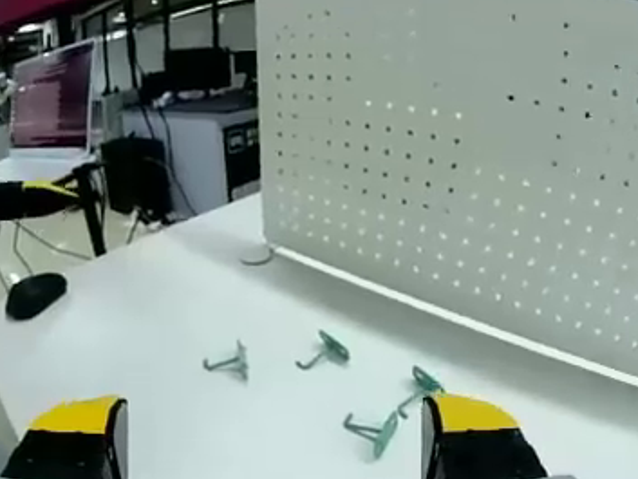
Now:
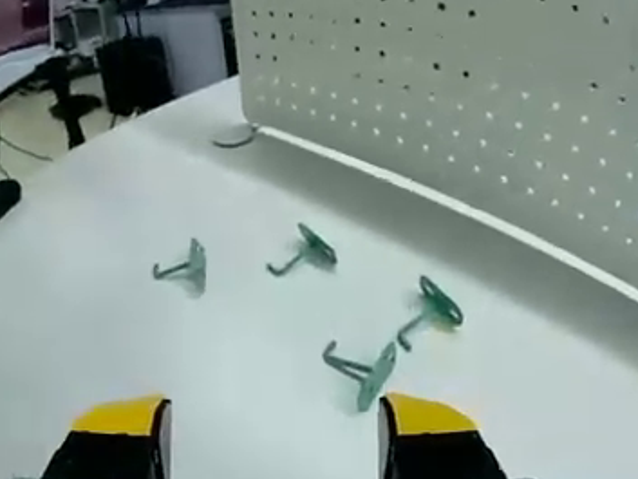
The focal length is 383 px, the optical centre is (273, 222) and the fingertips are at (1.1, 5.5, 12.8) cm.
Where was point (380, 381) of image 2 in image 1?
[388, 438]
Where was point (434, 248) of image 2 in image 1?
[426, 346]
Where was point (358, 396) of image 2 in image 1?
[373, 449]
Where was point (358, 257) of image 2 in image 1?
[366, 354]
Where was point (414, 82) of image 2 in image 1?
[412, 218]
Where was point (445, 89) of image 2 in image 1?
[436, 224]
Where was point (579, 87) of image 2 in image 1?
[553, 222]
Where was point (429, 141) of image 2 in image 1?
[420, 264]
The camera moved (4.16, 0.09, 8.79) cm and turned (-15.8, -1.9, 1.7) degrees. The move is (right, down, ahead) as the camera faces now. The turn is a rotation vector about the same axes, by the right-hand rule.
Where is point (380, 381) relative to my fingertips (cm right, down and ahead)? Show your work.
Same point in image 1: (388, 438)
Lens distortion: too large to triangulate
Depth by eye ≈ 19.9 cm
Right of the camera ≈ 6.1 cm
Down from the camera ≈ 9.1 cm
Offset = (right, down, depth) - fingertips = (6.1, 9.1, 19.9) - (1.1, 5.5, 12.8) = (5.0, 3.6, 7.1) cm
Between the fingers? no
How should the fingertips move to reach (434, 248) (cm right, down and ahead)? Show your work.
Same point in image 1: (426, 346)
Lens distortion: too large to triangulate
Depth by eye ≈ 29.2 cm
Right of the camera ≈ 13.2 cm
Down from the camera ≈ 2.1 cm
Offset = (right, down, depth) - fingertips = (13.2, 2.1, 29.2) - (1.1, 5.5, 12.8) = (12.1, -3.4, 16.4) cm
Between the fingers? no
